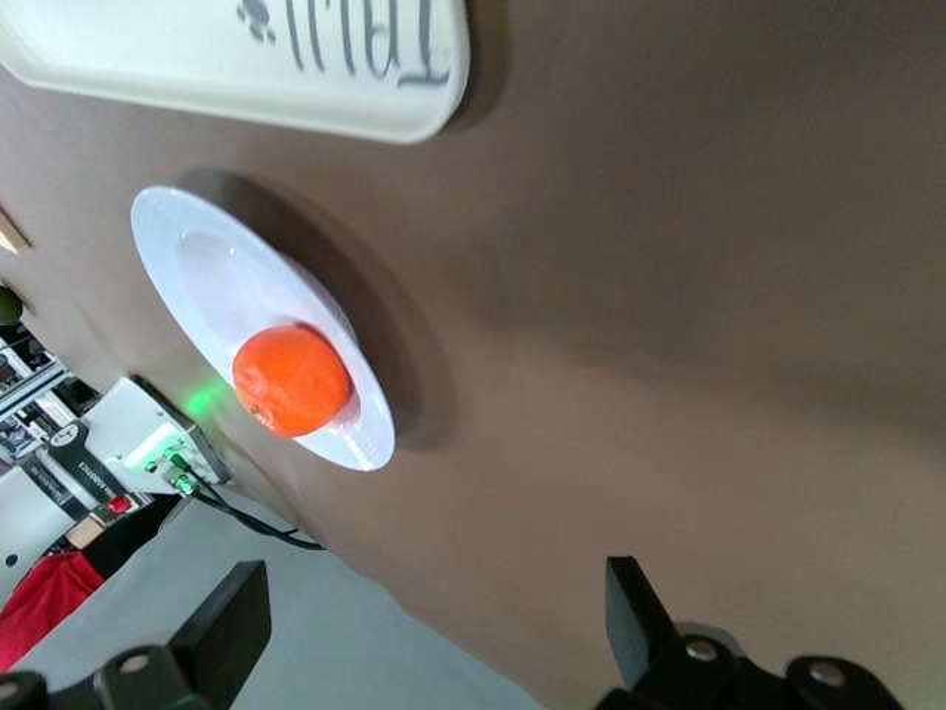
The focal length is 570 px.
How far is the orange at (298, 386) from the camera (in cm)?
35.2
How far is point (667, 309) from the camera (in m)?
0.201
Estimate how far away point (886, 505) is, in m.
0.198
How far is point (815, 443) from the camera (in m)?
0.200
